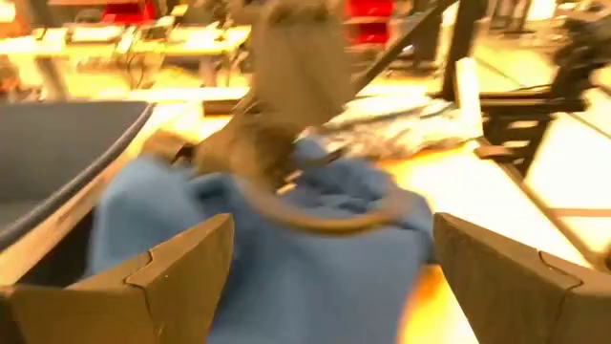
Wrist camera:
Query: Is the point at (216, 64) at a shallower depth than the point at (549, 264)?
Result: No
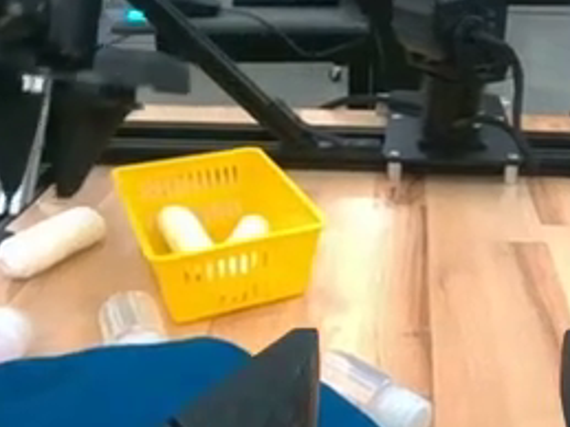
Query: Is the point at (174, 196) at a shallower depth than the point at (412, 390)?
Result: No
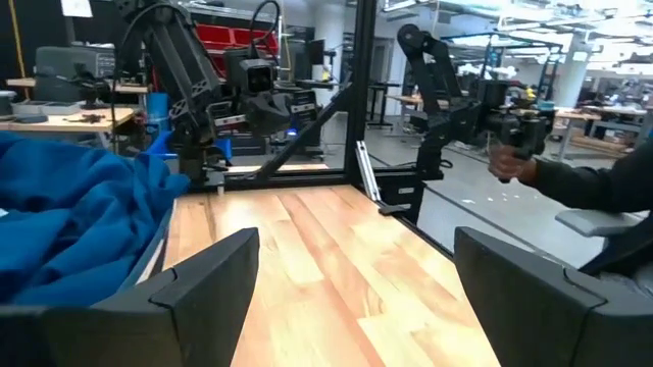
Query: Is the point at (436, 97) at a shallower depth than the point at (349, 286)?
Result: No
